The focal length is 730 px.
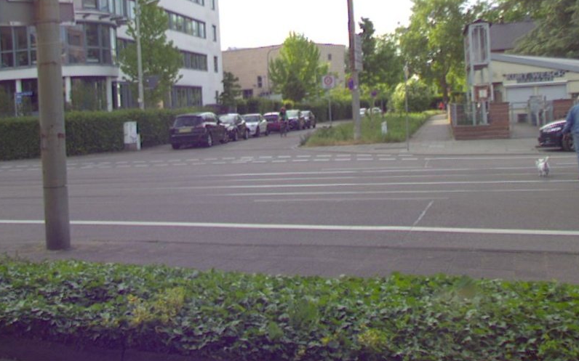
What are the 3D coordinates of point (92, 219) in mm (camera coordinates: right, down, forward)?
(-3512, 687, 12619)

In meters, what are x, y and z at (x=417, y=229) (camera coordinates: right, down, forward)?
(1.72, 0.65, 10.44)

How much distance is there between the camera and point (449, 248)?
9.33m

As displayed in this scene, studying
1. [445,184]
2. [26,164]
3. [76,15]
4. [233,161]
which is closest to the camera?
[76,15]

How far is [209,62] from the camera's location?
70332 mm

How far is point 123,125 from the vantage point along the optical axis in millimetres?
33410

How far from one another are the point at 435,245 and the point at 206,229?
3490mm

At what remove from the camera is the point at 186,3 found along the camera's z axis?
63.9m

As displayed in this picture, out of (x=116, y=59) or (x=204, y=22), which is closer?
(x=116, y=59)

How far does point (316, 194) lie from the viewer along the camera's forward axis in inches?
588

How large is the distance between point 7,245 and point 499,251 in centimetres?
638

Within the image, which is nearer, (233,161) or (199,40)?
(233,161)

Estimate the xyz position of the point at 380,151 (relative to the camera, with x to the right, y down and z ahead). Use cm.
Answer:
(331, -109, 2793)

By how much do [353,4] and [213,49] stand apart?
42.7 metres

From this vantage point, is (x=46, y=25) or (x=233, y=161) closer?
(x=46, y=25)

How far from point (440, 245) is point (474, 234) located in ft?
2.38

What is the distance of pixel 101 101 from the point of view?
121ft

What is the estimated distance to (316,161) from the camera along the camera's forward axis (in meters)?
24.5

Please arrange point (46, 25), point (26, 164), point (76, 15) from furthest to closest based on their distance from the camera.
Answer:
point (26, 164) > point (76, 15) > point (46, 25)

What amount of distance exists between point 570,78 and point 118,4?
29.9 m

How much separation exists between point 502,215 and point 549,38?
69272mm

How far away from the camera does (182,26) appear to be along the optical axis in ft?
207

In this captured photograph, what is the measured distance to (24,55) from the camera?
130 feet
